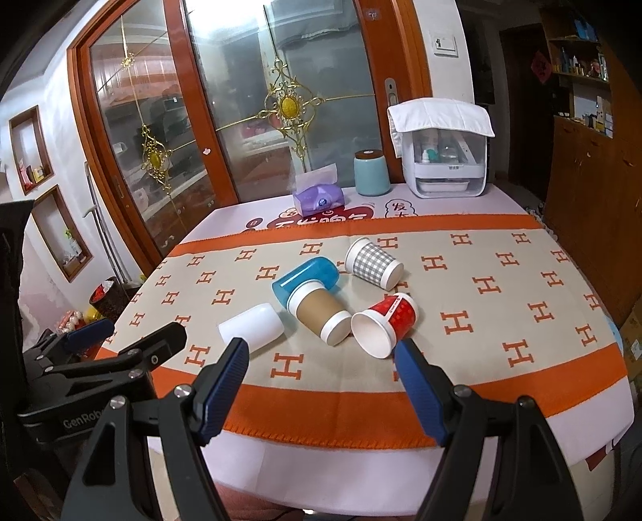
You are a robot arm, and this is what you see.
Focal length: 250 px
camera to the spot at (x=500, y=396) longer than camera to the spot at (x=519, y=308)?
No
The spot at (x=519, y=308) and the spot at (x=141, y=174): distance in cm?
About 160.0 cm
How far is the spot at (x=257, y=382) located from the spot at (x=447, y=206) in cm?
About 63.5 cm
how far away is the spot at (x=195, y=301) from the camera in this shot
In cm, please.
About 50.1 cm
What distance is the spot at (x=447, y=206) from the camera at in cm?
About 60.9 cm
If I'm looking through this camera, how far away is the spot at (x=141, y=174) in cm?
About 98.8 cm
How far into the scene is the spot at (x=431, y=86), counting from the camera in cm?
About 56.0 cm
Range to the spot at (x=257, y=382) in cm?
About 32.6 cm
